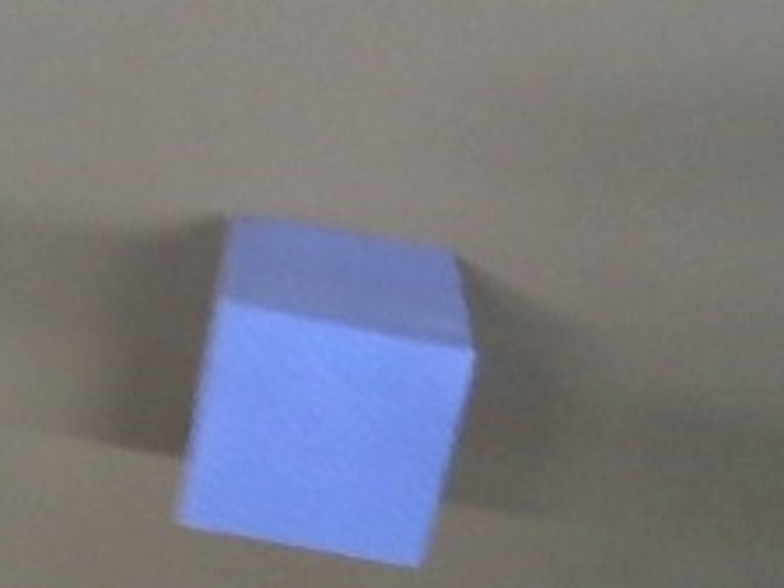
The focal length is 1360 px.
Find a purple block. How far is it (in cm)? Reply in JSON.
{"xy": [327, 386], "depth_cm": 30.9}
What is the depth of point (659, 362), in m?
0.376
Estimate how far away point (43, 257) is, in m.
0.365
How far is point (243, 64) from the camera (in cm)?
34.8
